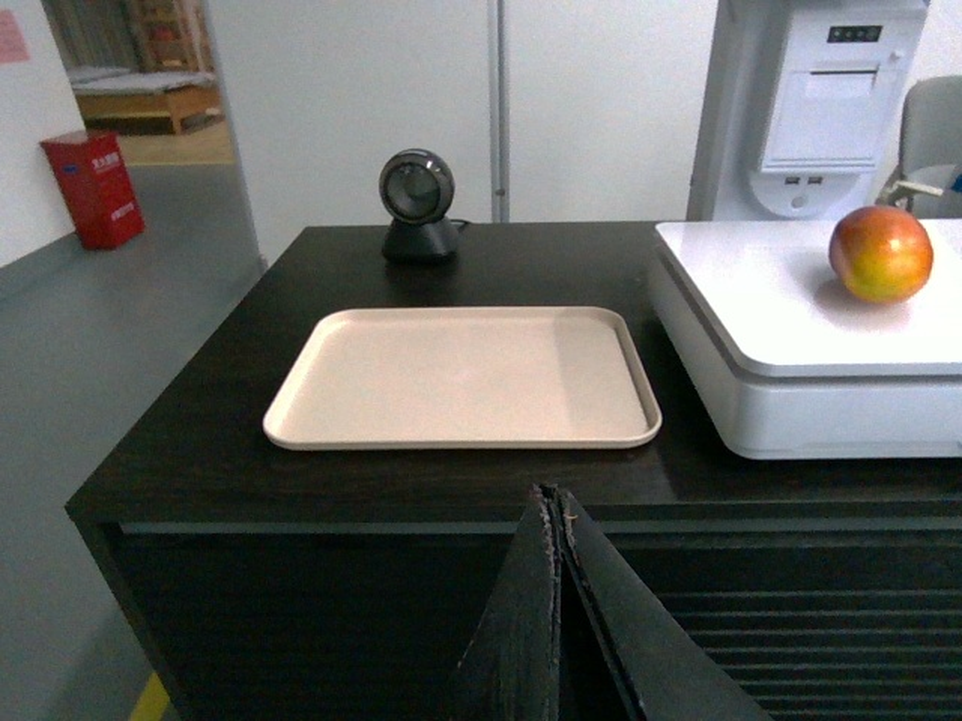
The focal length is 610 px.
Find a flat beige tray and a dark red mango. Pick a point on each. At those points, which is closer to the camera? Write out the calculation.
Flat beige tray: at (463, 374), depth ≈ 53.7 cm
Dark red mango: at (878, 253), depth ≈ 41.3 cm
Compare the depths: 41.3 < 53.7
Closer to the camera: dark red mango
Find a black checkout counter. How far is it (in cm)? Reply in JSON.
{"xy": [301, 269], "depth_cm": 75.0}
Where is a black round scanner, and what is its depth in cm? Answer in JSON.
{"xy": [415, 202], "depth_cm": 73.7}
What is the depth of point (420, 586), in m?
0.432
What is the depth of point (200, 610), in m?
0.453
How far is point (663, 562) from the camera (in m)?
0.415
